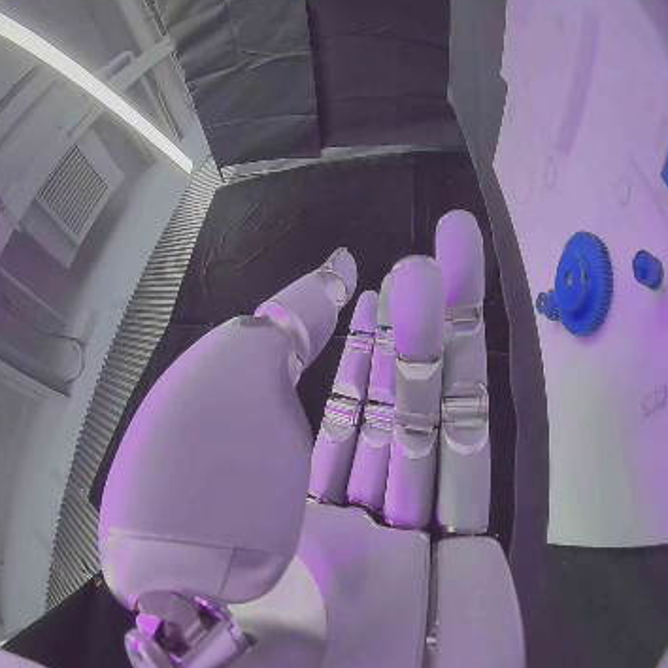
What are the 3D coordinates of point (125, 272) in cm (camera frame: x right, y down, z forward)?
(-131.1, -34.3, 127.4)

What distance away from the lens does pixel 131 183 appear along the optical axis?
1651mm

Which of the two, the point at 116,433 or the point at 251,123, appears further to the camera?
the point at 251,123

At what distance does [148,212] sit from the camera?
60.12 inches

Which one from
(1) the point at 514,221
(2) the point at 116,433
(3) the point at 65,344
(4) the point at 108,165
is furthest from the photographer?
(4) the point at 108,165

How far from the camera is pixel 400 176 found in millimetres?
1019

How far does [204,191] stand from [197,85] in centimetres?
60.1

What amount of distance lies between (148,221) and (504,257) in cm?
202.4

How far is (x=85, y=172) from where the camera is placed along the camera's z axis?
1.152 meters

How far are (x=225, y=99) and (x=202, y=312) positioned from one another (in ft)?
2.878

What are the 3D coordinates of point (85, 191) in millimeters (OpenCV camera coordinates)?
(-1705, -867, 1167)

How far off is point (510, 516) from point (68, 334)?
88.64 inches

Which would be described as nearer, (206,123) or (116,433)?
(116,433)

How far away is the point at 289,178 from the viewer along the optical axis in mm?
1223

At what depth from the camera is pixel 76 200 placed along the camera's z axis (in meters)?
1.105

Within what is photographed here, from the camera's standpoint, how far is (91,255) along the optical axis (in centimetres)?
129.6

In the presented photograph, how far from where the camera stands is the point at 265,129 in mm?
1137

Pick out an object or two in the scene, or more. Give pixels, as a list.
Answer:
- gear (584, 283)
